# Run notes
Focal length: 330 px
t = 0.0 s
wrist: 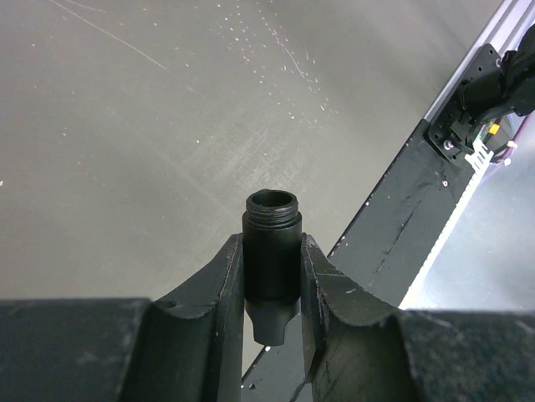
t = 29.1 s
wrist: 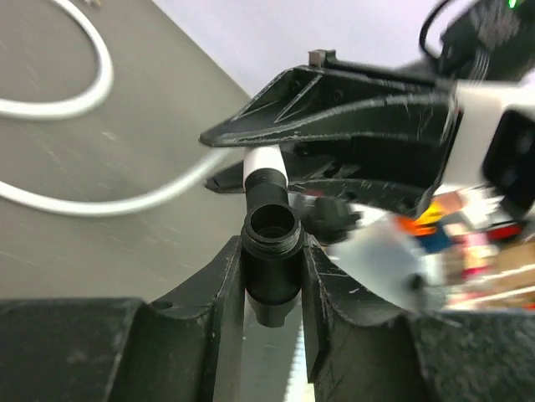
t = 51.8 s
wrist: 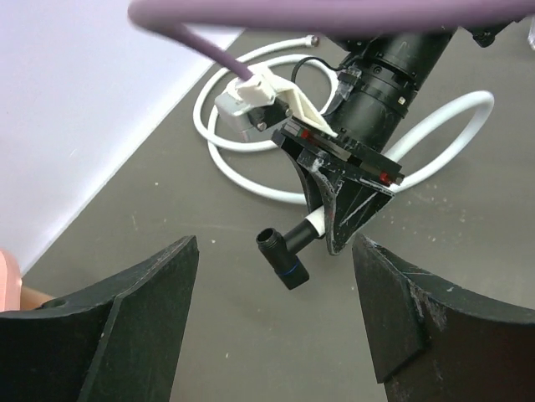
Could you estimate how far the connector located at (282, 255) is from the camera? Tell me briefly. The connector located at (282, 255) sits about 285 mm away.
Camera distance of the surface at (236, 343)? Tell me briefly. Maybe 390 mm.
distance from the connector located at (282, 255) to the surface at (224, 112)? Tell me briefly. I'd say 134 mm.
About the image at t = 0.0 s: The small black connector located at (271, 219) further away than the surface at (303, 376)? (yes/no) no
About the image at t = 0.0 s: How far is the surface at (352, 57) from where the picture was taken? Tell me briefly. It's roughly 405 mm from the lens.
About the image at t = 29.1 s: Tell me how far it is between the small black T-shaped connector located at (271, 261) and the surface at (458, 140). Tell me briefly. It's about 123 mm.
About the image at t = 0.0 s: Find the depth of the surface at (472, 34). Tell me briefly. About 487 mm from the camera.
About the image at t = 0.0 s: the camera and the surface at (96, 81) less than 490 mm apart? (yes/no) yes
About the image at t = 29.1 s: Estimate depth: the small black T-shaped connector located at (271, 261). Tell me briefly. 124 mm, roughly.
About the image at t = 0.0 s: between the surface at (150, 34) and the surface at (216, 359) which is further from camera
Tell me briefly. The surface at (150, 34) is more distant.
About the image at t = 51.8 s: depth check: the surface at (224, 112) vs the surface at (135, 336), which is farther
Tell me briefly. That's the surface at (224, 112).
